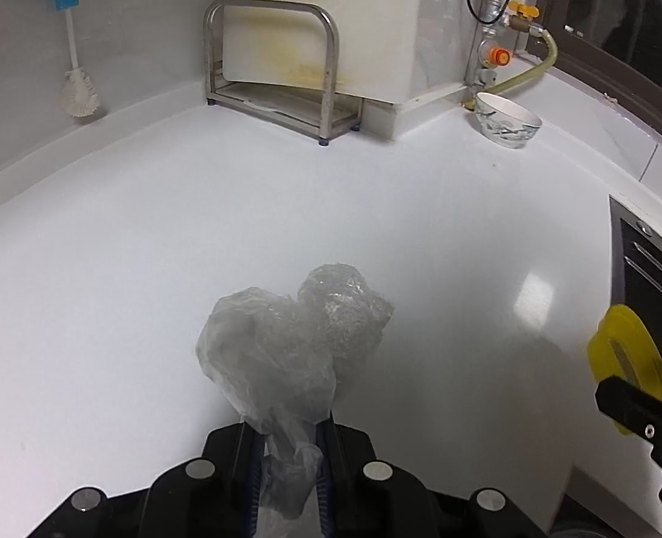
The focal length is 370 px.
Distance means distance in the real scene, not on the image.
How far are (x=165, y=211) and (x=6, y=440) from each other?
0.234 meters

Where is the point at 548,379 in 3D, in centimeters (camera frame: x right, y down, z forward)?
(16.9, 7.9, 24.0)

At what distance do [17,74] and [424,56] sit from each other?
504 mm

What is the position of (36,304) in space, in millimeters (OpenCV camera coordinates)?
(-227, 22, 221)

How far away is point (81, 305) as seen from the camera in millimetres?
229

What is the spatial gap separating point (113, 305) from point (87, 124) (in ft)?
0.937

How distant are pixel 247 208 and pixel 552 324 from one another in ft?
0.953

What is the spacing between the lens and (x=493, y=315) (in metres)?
0.277

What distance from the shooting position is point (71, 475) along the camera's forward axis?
0.479 ft

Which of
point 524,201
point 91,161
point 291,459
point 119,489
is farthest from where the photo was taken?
point 524,201

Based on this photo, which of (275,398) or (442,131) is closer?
(275,398)

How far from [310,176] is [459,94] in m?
0.424

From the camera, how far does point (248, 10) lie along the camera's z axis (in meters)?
0.385

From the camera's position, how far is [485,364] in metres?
0.242

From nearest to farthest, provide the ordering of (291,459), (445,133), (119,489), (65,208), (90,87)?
(291,459) < (119,489) < (65,208) < (90,87) < (445,133)

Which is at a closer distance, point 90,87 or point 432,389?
point 432,389

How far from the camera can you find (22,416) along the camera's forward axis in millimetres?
161

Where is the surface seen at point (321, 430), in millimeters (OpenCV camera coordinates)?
(-2, 43, 92)

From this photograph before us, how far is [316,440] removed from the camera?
0.306ft

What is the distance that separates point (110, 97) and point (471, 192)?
0.455 m

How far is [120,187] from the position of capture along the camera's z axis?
33.4 centimetres

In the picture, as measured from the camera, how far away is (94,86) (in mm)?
345

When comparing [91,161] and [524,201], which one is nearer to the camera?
[91,161]
